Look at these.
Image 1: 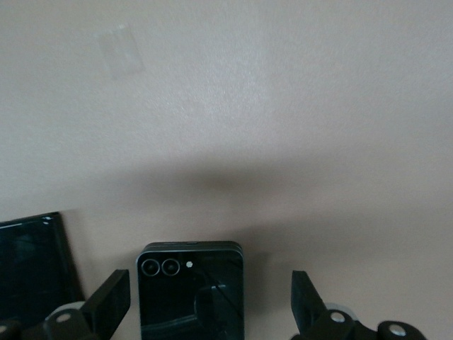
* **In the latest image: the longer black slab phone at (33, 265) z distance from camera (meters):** 0.182
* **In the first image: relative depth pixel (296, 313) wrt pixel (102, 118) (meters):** -0.043
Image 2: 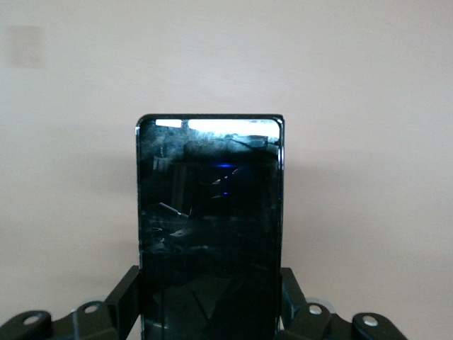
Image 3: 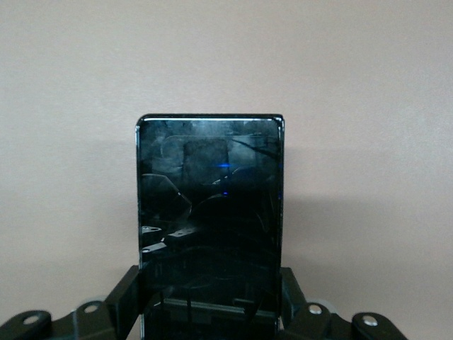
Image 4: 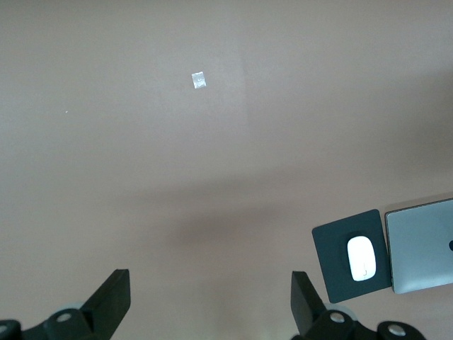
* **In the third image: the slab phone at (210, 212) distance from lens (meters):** 0.127
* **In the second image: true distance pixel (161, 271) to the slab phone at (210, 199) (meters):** 0.042
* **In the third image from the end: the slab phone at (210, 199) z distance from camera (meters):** 0.126
